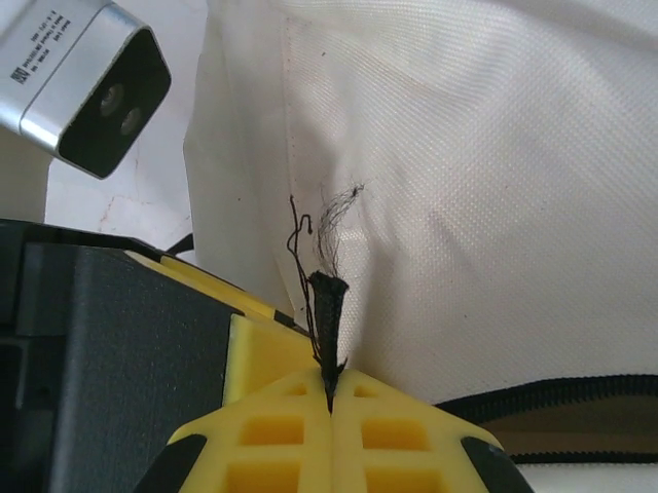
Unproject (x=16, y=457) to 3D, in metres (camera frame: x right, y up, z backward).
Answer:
(-0.069, -0.047, -0.090)

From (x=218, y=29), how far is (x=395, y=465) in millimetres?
280

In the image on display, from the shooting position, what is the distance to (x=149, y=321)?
88mm

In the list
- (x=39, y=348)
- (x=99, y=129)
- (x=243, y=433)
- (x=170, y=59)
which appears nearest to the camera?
(x=243, y=433)

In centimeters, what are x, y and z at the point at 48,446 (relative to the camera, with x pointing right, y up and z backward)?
(-6.2, -4.5, -8.9)

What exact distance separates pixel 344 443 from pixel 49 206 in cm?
35.4

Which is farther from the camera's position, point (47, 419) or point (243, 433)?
point (47, 419)

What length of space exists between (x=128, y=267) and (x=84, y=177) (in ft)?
0.899

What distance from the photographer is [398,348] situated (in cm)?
17.4

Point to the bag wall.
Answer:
(494, 154)

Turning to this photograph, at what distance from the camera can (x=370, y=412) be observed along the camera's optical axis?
0.235 feet

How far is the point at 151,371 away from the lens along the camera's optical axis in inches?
3.46

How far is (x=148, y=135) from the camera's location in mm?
289

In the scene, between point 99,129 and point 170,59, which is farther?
point 170,59

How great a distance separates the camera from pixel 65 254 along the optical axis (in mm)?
89

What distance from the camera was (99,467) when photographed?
8.6 centimetres

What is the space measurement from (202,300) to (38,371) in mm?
39

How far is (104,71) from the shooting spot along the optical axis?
0.347 feet
